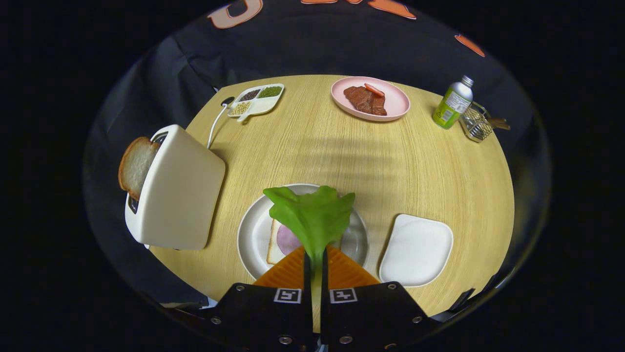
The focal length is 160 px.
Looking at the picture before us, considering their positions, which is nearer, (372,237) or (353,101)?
(372,237)

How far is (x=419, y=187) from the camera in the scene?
259 mm

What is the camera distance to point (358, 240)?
0.733ft

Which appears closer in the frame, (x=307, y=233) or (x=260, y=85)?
(x=307, y=233)

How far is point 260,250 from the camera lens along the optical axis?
8.96 inches

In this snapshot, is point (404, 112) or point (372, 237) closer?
point (372, 237)

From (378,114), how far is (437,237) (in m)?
0.32

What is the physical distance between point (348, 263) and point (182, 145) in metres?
0.27

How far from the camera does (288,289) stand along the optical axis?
7.0cm

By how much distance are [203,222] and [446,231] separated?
45.0 cm

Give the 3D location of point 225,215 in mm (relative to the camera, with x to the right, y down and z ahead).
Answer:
(-177, 73, 269)

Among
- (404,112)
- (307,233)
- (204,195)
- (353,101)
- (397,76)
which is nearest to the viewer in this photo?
(307,233)

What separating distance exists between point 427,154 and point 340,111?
234 millimetres

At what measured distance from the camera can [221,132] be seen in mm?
363

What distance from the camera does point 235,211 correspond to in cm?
27.0

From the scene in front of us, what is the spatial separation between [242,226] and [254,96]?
0.42 m

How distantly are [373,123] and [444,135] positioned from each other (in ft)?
0.68

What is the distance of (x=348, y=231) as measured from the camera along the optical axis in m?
0.23

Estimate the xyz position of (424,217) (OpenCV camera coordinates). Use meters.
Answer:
(0.193, 0.072, 0.236)

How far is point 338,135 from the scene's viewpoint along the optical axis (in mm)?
320

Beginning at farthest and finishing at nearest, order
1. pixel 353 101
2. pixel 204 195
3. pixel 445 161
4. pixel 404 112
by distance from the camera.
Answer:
pixel 353 101 > pixel 404 112 > pixel 445 161 > pixel 204 195

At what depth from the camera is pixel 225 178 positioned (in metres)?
0.30

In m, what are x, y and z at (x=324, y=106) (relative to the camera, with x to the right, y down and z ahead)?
(0.019, -0.221, 0.364)
